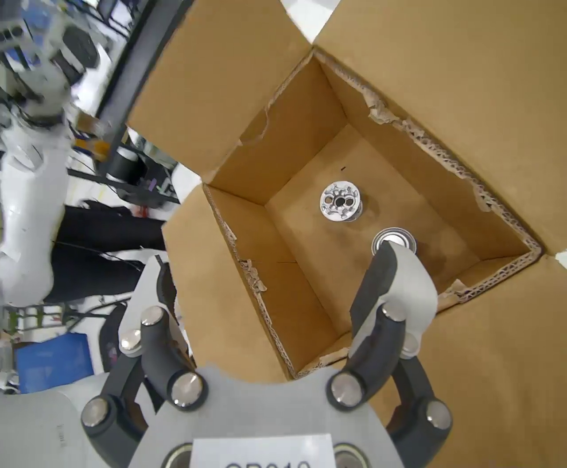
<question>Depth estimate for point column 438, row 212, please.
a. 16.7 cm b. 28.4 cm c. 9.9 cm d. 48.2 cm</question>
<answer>b</answer>
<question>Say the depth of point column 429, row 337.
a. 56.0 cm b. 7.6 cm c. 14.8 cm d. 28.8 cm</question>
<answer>c</answer>
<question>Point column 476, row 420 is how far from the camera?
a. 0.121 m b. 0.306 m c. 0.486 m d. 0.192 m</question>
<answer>a</answer>
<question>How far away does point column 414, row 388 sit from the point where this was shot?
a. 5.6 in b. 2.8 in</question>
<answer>b</answer>
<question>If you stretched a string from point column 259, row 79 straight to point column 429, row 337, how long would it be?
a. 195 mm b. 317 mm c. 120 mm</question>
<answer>b</answer>
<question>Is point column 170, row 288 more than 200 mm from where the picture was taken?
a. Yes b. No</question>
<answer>b</answer>
